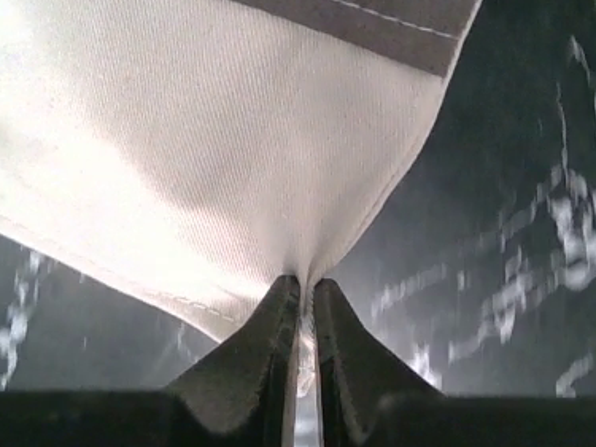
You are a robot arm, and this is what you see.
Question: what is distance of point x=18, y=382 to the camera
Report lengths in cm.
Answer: 20.8

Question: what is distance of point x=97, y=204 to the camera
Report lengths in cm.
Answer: 16.5

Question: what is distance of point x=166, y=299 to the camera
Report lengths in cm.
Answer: 18.6

